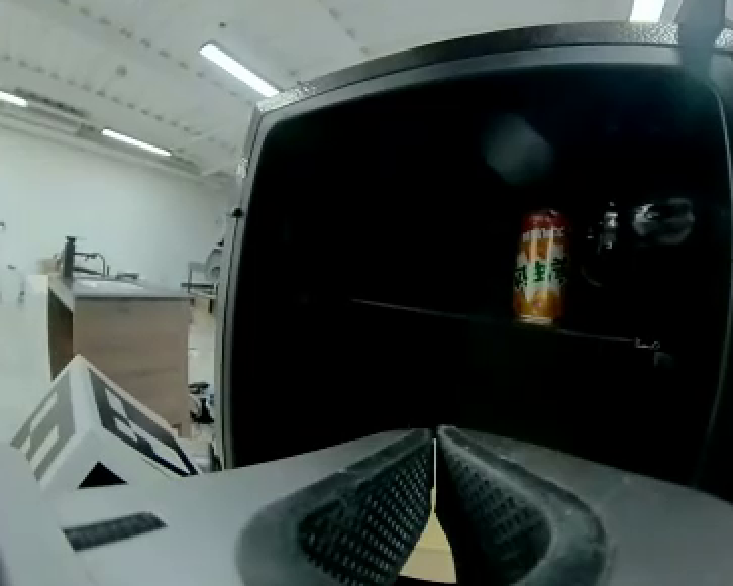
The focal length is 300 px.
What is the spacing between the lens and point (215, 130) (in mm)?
4214

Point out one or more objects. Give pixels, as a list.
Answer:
- dark shelf (491, 320)

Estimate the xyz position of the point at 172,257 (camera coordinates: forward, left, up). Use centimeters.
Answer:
(525.5, 347.8, 56.5)

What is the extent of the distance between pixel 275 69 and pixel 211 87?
3.159 feet

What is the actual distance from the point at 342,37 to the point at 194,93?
222.9 cm

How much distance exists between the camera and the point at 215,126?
410.4cm

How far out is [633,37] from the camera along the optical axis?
0.305ft

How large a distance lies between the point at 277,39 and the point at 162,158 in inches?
142.79

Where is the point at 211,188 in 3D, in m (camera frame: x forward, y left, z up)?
(5.563, 3.007, 1.889)

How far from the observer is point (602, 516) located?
44 millimetres

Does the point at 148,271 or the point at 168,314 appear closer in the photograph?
the point at 168,314

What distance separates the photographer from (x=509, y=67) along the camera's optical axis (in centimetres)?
13.7

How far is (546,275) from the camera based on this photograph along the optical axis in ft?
0.92

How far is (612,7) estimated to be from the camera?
1.21 meters

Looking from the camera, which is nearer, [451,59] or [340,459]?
[340,459]

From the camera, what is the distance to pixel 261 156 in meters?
0.27

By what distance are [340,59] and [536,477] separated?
3.49m

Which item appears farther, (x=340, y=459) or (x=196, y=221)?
(x=196, y=221)
